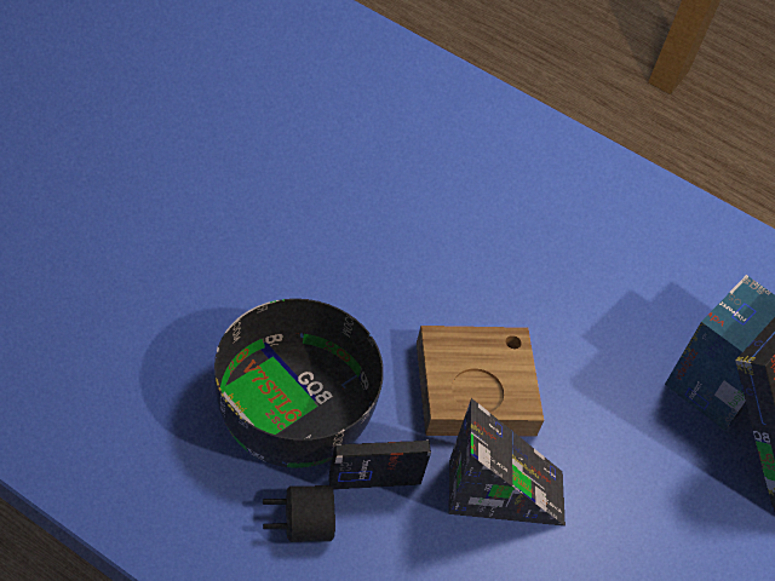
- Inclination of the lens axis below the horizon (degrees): 52 degrees
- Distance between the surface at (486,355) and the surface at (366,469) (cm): 14.5 centimeters
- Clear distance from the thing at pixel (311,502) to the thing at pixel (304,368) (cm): 1.9 centimeters
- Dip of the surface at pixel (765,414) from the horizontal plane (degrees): 90 degrees
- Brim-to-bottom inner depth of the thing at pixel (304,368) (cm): 4.9 centimeters
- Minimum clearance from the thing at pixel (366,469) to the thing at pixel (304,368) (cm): 0.5 centimeters
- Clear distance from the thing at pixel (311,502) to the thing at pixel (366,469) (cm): 0.5 centimeters
